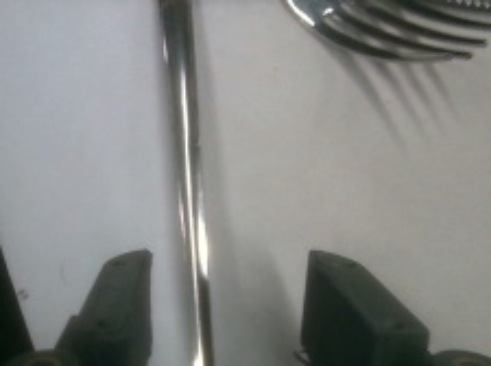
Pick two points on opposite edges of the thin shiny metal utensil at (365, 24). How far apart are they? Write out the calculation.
Actual size ≈ 5.3 cm
Endpoints: (295, 15), (485, 41)
Apparent size = √((485 - 295)² + (41 - 15)²) = 192 px
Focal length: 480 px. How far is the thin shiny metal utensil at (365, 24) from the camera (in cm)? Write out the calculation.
Depth = focal length × actual size / apparent size = 480 × 5.3 / 192 = 13.2 cm
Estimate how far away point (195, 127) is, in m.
0.134
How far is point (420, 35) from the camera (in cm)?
13.1
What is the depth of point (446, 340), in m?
0.121
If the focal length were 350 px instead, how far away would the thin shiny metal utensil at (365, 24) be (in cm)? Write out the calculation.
Depth = focal length × actual size / apparent size = 350 × 5.3 / 192 = 9.7 cm
